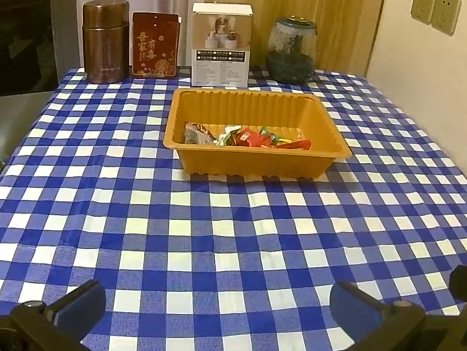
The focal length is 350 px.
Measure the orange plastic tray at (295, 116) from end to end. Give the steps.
Real span ≈ 27.4 cm
Edge pixels: (165, 131), (341, 135)
Apparent span = √((341 − 165)² + (135 − 131)²) = 176 px
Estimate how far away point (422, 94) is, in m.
0.710
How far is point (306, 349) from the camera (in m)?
0.313
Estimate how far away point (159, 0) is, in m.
1.464
